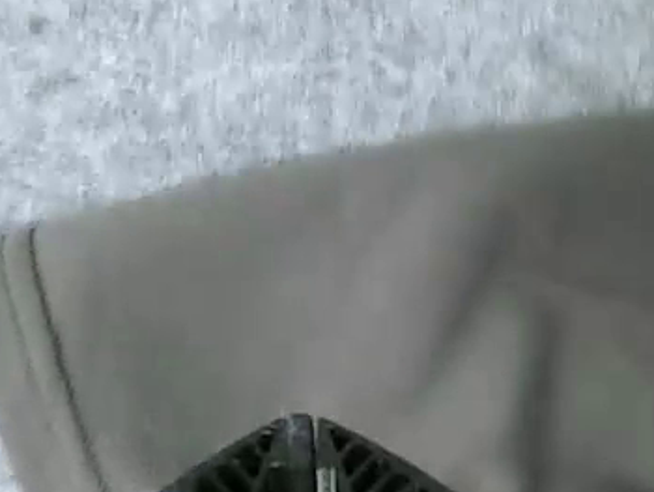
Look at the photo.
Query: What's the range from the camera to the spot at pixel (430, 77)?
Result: Roughly 197 mm.
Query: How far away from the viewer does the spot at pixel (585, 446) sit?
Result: It's roughly 191 mm from the lens.
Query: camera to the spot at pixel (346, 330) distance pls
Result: Close to 198 mm.
